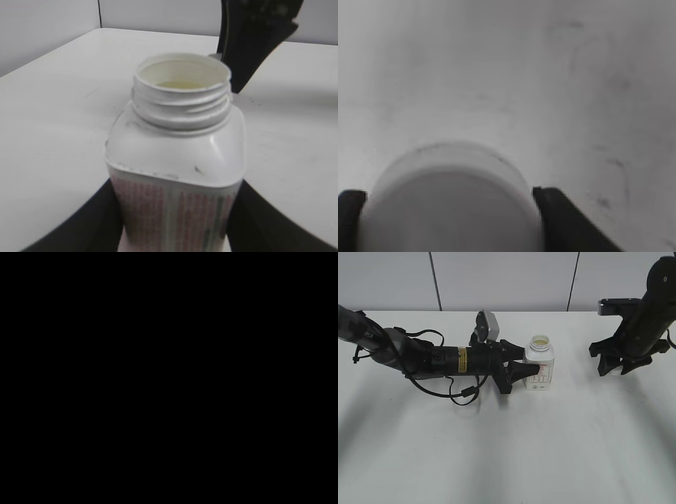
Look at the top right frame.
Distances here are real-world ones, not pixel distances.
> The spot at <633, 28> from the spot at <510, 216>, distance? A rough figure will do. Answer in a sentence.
It comes to 96 millimeters.
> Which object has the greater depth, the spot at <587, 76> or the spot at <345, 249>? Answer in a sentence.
The spot at <587, 76> is more distant.
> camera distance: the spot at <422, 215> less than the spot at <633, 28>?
yes
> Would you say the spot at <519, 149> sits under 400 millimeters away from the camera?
yes
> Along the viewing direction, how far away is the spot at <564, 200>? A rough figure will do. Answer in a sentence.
The camera is 112 millimeters from the spot at <564, 200>.
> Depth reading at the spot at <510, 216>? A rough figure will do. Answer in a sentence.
It's roughly 103 millimeters from the lens.
